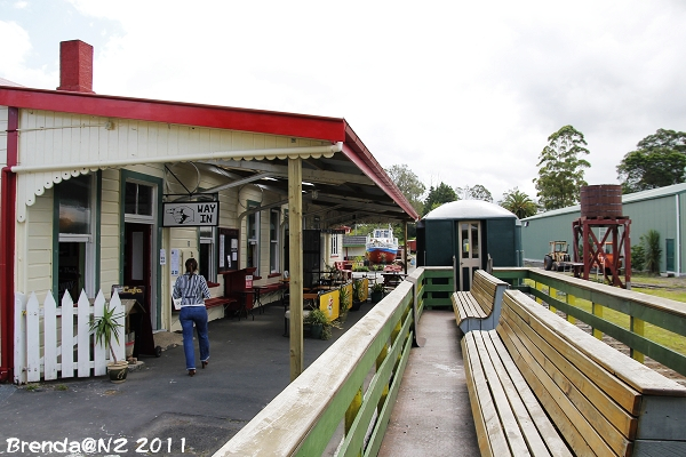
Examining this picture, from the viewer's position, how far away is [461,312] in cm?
641

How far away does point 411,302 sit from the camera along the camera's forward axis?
6176 millimetres

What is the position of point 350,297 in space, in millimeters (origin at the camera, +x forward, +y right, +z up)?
(12273, 185, -1719)

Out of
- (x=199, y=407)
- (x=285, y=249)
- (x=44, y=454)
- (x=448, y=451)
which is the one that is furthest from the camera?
(x=285, y=249)

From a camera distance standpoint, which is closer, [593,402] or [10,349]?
[593,402]

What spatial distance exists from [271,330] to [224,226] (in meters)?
2.76

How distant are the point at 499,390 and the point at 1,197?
607 cm

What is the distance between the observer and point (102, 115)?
5.86m

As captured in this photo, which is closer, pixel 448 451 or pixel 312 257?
pixel 448 451

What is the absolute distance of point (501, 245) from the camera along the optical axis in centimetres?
1120

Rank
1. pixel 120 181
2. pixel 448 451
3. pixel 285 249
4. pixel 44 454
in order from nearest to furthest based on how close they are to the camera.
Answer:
pixel 448 451 < pixel 44 454 < pixel 120 181 < pixel 285 249

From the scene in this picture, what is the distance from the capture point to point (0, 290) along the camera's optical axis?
19.4ft

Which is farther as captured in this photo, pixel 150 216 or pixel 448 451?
pixel 150 216

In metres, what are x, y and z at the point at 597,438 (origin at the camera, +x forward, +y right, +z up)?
(1.90, 0.98, -0.81)

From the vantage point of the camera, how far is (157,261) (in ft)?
28.2

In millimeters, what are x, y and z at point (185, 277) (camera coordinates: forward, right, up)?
(6602, -2102, -650)

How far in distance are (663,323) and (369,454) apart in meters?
2.56

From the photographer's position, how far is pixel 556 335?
265cm

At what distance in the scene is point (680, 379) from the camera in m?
5.26

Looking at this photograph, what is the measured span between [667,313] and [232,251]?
9177 millimetres

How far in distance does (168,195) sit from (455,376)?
6.04 meters

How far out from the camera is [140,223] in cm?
827

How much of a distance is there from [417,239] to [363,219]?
22.6 ft
